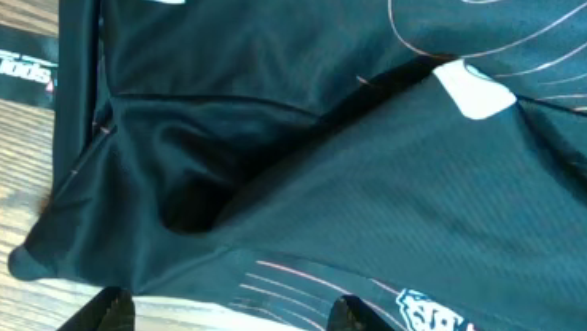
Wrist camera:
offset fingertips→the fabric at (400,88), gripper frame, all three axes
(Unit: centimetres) Right 5.5 centimeters, up 1.0 centimeters and forward 8.8 centimeters.
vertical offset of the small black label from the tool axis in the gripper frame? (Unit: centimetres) Up 1.2 centimeters.
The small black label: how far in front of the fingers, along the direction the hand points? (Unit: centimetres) 11.2 centimeters.
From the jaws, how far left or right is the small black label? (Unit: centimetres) Left 8.6 centimeters.
